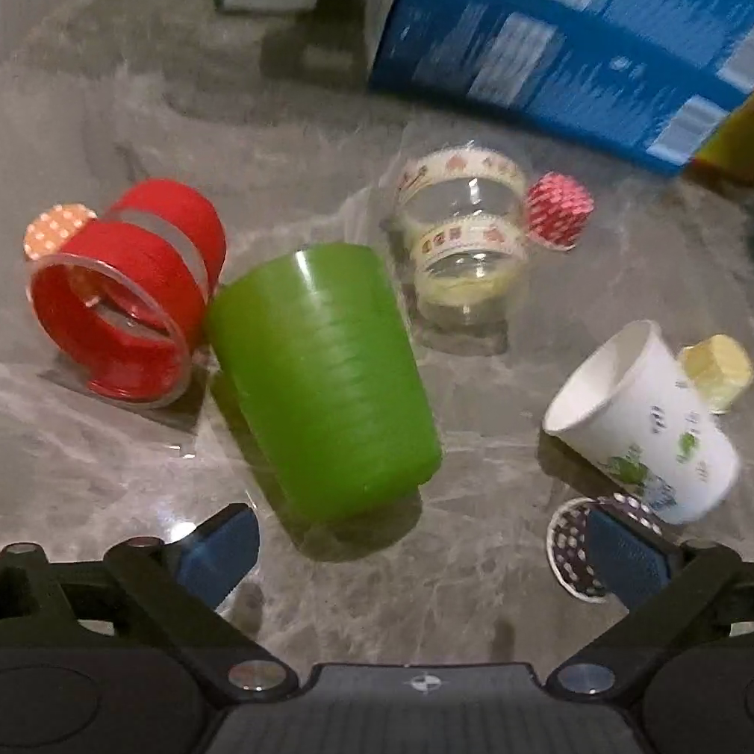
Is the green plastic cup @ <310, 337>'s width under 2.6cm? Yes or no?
No.
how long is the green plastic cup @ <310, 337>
8.9cm.
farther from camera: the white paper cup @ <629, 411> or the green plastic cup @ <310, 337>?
The white paper cup.
